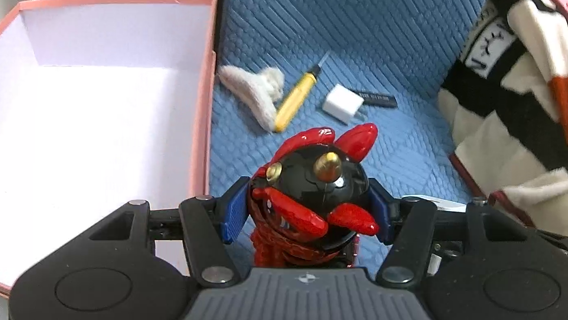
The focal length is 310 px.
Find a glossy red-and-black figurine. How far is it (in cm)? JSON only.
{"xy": [308, 198], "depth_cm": 11.8}
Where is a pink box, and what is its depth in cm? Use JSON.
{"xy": [97, 87], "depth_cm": 34.5}
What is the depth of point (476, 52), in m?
0.427
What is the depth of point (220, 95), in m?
0.393
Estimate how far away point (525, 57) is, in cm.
36.2
